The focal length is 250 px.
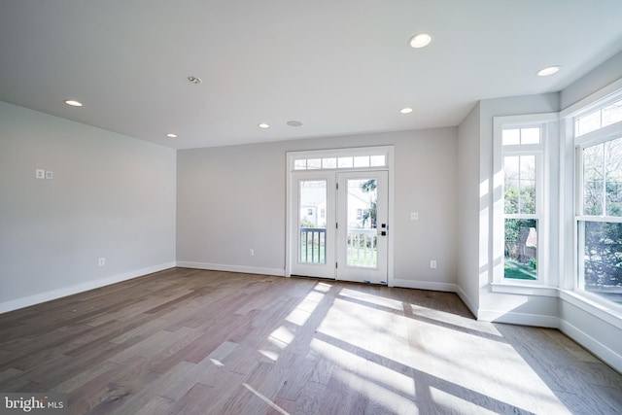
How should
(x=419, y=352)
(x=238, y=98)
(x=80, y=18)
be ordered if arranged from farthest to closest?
(x=238, y=98)
(x=419, y=352)
(x=80, y=18)

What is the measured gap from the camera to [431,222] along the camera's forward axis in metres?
4.00

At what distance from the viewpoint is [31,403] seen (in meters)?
1.68

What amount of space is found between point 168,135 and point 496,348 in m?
5.47

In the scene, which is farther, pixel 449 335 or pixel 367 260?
pixel 367 260

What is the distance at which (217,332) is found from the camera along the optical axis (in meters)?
2.59

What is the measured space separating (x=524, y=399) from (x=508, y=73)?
2711 millimetres

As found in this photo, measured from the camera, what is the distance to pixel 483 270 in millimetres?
2914

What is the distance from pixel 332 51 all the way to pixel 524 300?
10.9 feet

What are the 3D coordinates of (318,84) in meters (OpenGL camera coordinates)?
(0.08, 1.28, -2.55)

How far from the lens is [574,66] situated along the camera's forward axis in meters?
2.22

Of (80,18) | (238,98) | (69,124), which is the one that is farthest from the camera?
(69,124)

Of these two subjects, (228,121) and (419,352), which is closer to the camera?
(419,352)

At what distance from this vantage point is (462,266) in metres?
3.64

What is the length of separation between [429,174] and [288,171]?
2460mm

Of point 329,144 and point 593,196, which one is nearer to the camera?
point 593,196

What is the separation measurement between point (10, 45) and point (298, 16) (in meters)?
2.31

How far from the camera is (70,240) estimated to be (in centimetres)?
371

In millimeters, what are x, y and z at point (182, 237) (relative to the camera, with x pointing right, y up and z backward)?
(-2854, -668, -5441)

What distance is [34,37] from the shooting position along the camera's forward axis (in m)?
1.84

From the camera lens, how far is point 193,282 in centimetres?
435

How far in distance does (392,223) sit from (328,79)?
258 cm

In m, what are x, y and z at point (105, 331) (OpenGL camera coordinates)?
(-2.17, -1.32, -2.60)
